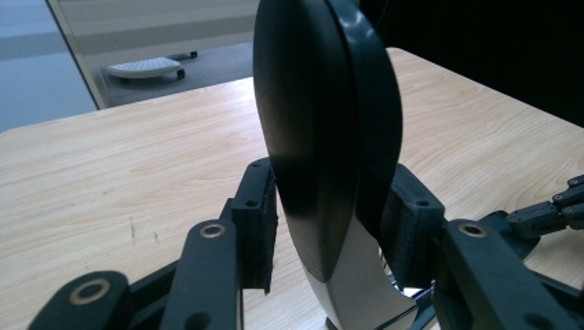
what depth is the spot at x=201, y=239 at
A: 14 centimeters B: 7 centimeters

B

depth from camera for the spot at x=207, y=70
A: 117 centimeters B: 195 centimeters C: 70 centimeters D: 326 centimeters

B

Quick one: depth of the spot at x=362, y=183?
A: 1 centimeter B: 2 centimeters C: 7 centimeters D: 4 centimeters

C

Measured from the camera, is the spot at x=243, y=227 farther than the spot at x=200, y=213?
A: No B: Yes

A

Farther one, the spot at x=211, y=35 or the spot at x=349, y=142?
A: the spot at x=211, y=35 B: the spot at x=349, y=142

A

